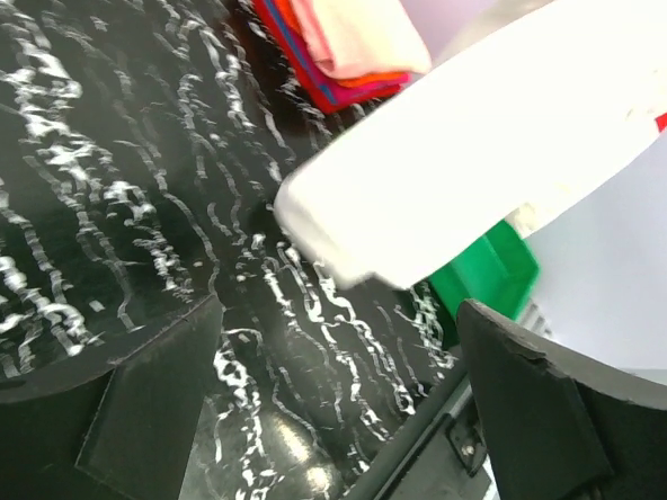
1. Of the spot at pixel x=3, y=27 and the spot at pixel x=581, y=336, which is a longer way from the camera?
spot at pixel x=581, y=336
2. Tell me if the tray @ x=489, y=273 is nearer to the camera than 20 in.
No
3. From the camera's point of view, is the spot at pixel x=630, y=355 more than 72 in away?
No
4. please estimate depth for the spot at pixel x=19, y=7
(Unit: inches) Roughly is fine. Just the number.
17
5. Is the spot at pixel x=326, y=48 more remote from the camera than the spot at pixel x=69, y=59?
Yes
